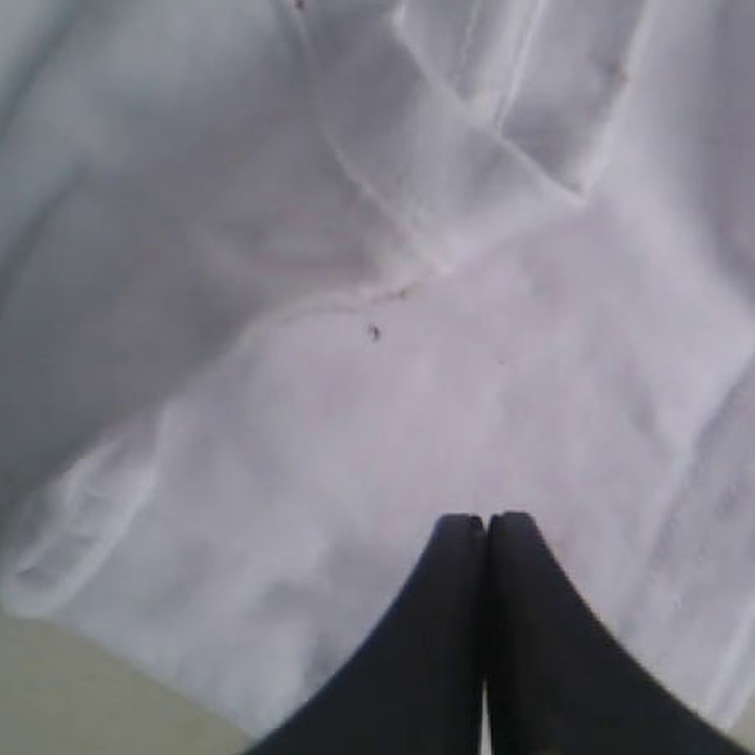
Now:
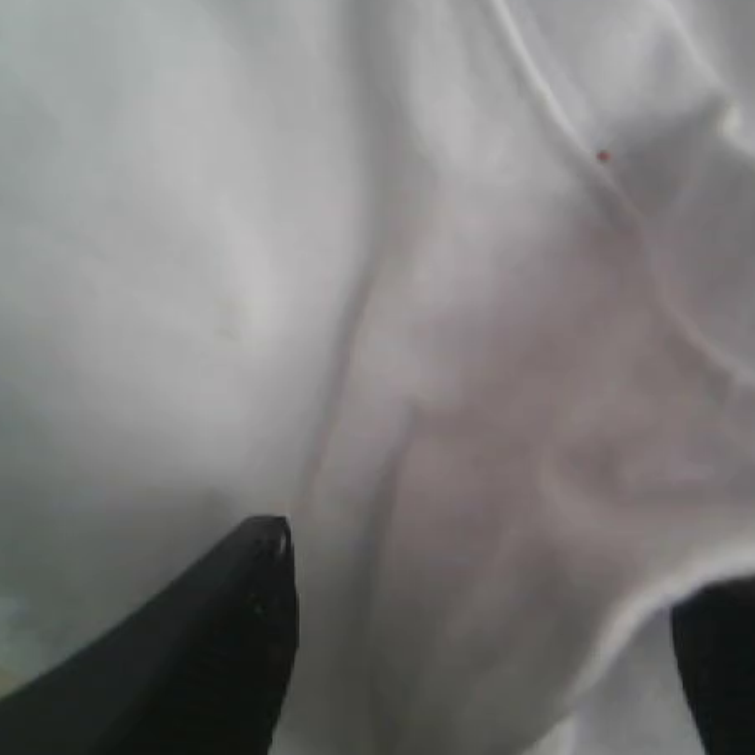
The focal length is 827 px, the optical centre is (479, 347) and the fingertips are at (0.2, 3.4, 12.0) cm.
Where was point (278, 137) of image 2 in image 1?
out of view
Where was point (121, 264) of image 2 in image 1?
out of view
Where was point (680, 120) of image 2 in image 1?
out of view
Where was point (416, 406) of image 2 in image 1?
[81, 165]
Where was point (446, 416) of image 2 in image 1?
[109, 178]
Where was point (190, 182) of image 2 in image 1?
out of view
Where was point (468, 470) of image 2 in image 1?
[120, 225]
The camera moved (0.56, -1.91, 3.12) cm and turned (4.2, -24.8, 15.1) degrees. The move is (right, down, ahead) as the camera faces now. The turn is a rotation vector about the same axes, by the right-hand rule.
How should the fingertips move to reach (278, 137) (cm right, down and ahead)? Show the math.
In image 1: out of view, so can't triangulate
Estimated depth ≈ 14.0 cm
Right of the camera = (x − centre x) × depth ÷ focal length = (278 − 479) × 14.0 ÷ 827 = -3.4 cm
Down from the camera = (y − centre y) × depth ÷ focal length = (137 − 347) × 14.0 ÷ 827 = -3.6 cm
From the fingertips = (right, down, depth) − fingertips = (-3.4, -3.6, 14.0) − (0.2, 3.4, 12.0) = (-3.6, -7.0, 2.0) cm
If I closed now, would that point be between the fingertips? no
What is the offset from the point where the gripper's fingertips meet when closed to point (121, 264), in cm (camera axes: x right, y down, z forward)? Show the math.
In image 1: out of view, so can't triangulate
Estimated depth ≈ 14.8 cm
Right of the camera = (x − centre x) × depth ÷ focal length = (121 − 479) × 14.8 ÷ 827 = -6.4 cm
Down from the camera = (y − centre y) × depth ÷ focal length = (264 − 347) × 14.8 ÷ 827 = -1.5 cm
From the fingertips = (right, down, depth) − fingertips = (-6.4, -1.5, 14.8) − (0.2, 3.4, 12.0) = (-6.6, -4.9, 2.8) cm
If I closed now, would that point be between the fingertips? no
